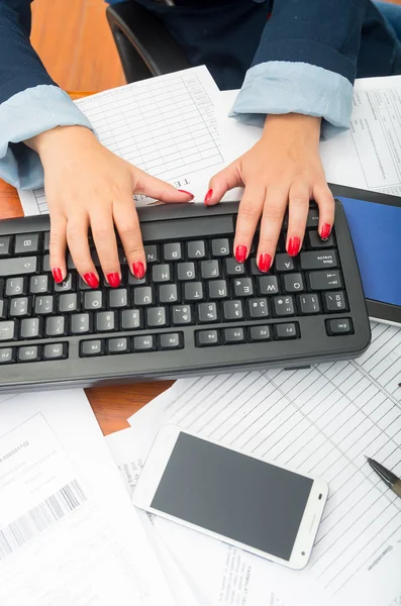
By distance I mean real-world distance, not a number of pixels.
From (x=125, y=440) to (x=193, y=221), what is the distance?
0.21 metres

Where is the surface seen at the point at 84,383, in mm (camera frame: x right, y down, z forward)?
(-102, 70, 449)

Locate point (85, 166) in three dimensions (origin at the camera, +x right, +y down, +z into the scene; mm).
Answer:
(-119, -141, 527)

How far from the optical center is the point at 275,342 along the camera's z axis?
17.8 inches

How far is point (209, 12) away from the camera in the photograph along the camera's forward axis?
725mm

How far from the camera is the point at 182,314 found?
1.51 feet

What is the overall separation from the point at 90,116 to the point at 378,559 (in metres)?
0.54

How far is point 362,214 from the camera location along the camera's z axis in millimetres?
521

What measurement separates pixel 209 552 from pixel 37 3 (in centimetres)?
132

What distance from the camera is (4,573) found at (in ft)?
1.37

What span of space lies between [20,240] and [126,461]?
229mm

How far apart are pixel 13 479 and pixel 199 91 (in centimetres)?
47

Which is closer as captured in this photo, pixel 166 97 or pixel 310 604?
pixel 310 604

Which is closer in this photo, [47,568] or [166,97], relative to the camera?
[47,568]

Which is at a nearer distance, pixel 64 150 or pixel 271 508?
pixel 271 508

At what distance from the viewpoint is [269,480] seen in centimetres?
44

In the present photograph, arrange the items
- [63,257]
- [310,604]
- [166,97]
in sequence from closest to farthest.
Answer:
[310,604], [63,257], [166,97]

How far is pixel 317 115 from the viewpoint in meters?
0.55

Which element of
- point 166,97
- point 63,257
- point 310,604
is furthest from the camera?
point 166,97

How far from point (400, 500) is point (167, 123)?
458mm

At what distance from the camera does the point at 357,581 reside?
413mm

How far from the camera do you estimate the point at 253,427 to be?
0.46 meters

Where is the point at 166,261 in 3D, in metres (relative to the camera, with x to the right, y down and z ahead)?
(-0.03, -0.04, 0.48)
